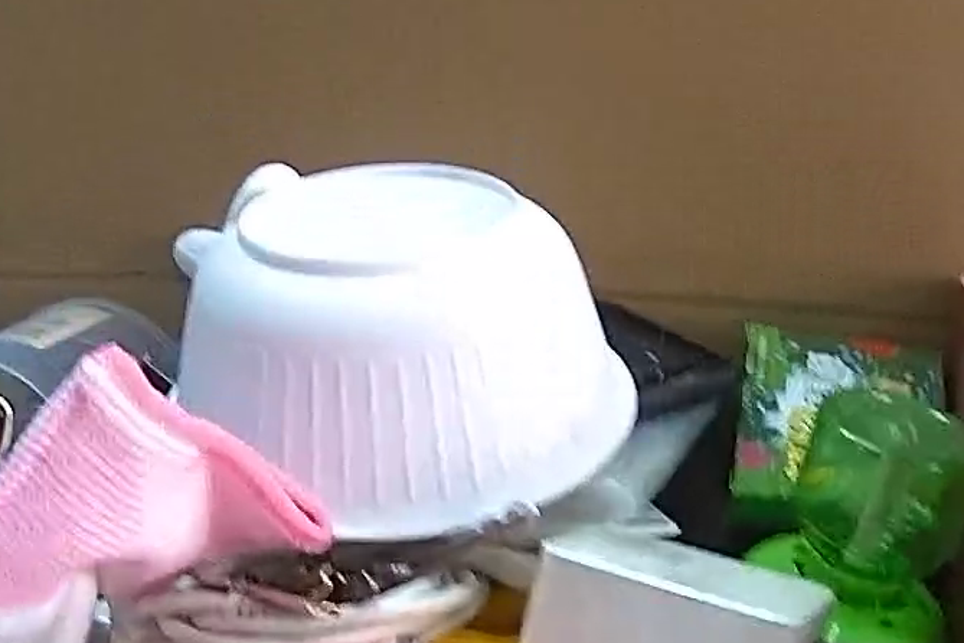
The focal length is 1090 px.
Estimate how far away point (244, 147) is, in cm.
35.5
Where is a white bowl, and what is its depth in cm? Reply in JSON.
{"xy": [398, 329], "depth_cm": 21.6}
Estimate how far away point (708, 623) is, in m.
0.198
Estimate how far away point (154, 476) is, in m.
0.177
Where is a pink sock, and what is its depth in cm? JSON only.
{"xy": [118, 479], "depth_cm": 17.3}
